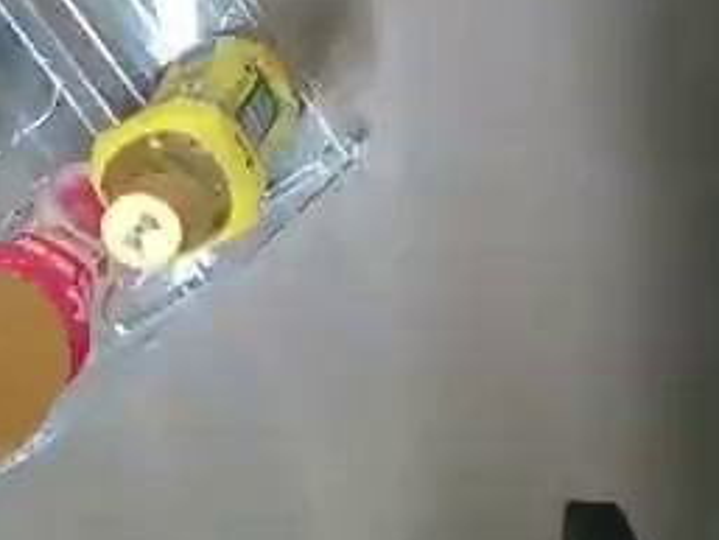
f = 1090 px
(1) What distance is the surface at (202, 54) from the camera at (inches)?
Solution: Approximately 21.2 in.
(2) Distance, the surface at (202, 54) to the surface at (225, 328) (inches)?
Solution: The distance is about 6.8 in.
(3) How far from the surface at (127, 250) is the surface at (532, 88) (inches)?
Solution: It comes to 10.8 in.
(4) distance the surface at (158, 160) and the surface at (418, 309)
Measure in inches.
Solution: The distance is about 10.0 in.
(5) Note to self: check how much farther the surface at (418, 309) is from the camera than the surface at (261, 146). Measure in inches.
Solution: Roughly 6.3 in.
(6) Between the surface at (225, 328) and the surface at (158, 160), what's closest to the camera?
Solution: It's the surface at (158, 160).
(7) Which object, the surface at (532, 88) or the surface at (127, 250), has more distance to the camera?
Solution: That would be the surface at (532, 88).
